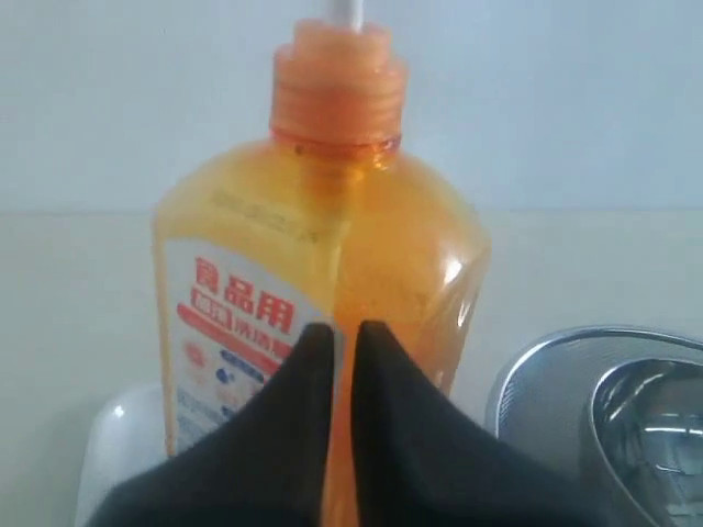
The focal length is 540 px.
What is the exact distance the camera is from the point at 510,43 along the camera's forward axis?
499 millimetres

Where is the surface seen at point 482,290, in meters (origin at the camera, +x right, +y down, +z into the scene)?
(0.117, 0.045, 0.475)

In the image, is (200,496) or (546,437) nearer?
(200,496)

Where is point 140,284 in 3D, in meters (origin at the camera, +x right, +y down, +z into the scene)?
(-0.170, 0.037, 0.442)

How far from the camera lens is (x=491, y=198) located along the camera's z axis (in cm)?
59.6

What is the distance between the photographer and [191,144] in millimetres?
506

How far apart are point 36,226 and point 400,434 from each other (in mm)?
524

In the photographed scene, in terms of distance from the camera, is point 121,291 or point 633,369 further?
point 121,291

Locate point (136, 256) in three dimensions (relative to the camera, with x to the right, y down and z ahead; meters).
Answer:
(-0.187, 0.015, 0.477)

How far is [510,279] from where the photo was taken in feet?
1.622

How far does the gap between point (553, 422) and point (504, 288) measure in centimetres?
20.2

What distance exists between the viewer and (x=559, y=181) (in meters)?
0.598

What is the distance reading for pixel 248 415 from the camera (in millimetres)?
77

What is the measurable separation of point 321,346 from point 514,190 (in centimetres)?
53.2

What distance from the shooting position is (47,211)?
52.0cm

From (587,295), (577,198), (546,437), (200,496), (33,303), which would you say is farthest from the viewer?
(577,198)

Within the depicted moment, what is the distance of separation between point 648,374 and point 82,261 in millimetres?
426

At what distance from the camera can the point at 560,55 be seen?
1.684 feet

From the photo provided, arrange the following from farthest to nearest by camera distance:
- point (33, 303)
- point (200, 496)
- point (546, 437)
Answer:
1. point (33, 303)
2. point (546, 437)
3. point (200, 496)

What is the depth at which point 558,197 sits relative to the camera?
2.001 feet

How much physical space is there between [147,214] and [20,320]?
17.3 cm

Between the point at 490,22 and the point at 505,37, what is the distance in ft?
0.071

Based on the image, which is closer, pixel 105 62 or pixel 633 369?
pixel 633 369
